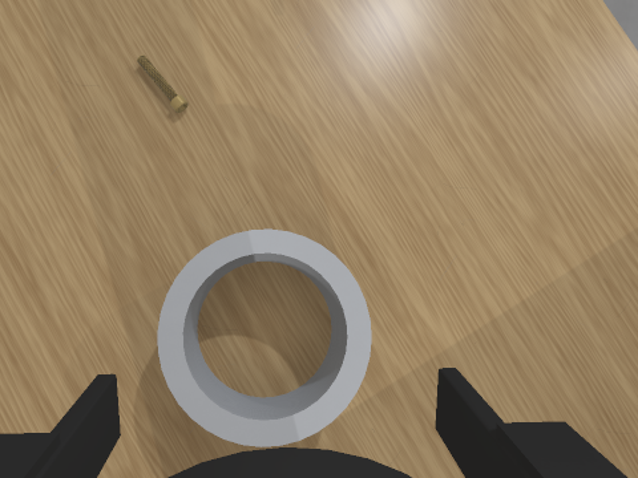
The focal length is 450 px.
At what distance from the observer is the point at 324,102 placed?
0.278 metres

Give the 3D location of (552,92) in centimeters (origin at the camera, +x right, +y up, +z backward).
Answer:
(14.7, 9.3, -29.8)

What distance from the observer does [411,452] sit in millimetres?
258

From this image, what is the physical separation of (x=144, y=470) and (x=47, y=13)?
27.1 centimetres

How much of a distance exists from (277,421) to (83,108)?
20.7 centimetres

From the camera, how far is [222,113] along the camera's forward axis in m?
0.269

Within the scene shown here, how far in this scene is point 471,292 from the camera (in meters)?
0.274

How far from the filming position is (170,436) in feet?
0.794

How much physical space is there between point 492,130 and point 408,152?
0.181 ft

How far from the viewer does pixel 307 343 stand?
0.847 feet

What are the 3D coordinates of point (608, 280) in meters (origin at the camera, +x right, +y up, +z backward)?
(0.173, -0.025, -0.286)

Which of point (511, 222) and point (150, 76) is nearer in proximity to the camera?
point (150, 76)

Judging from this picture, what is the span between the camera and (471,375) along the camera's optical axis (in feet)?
0.878

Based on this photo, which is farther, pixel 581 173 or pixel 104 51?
pixel 581 173

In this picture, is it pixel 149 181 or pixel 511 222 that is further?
pixel 511 222

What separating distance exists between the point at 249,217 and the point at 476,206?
13.7 centimetres

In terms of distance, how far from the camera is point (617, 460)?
0.272m
